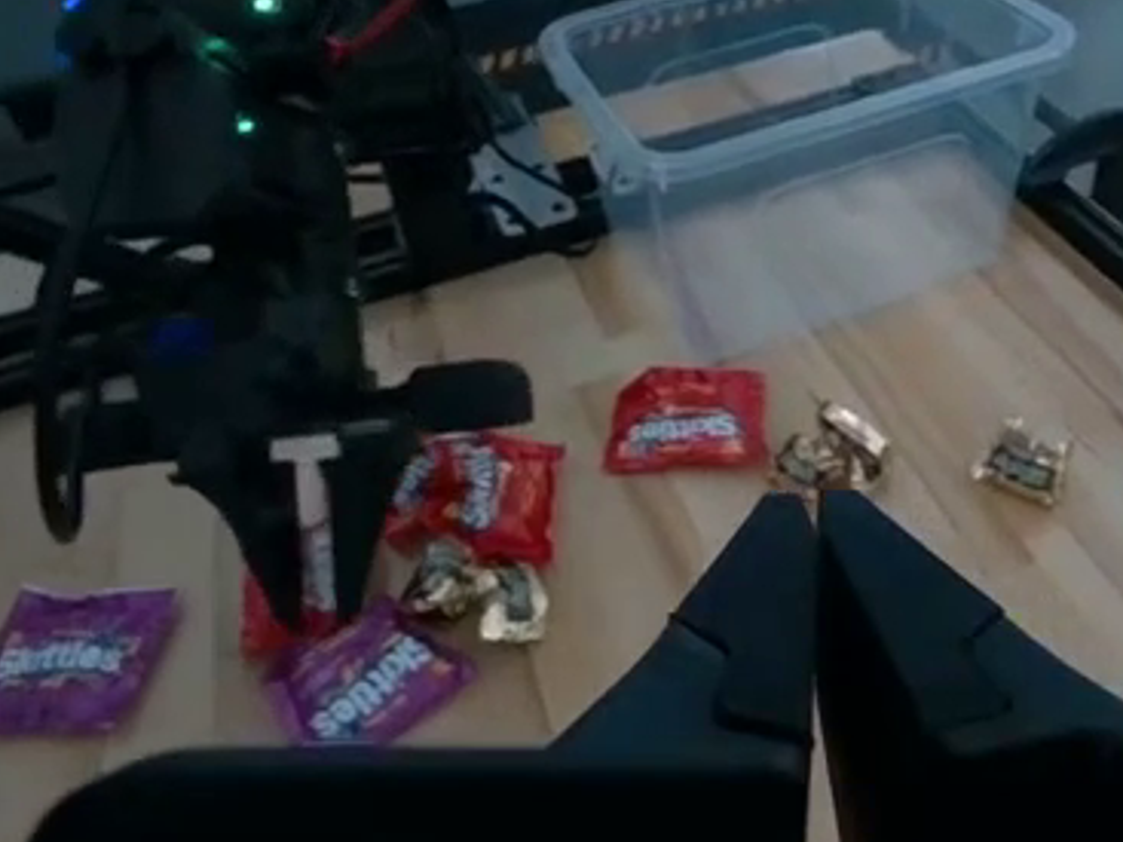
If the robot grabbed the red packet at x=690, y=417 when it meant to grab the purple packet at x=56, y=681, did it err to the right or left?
right
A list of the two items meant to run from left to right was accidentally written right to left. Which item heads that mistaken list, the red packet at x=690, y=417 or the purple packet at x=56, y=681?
the red packet
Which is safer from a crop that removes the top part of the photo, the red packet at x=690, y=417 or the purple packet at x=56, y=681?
the purple packet
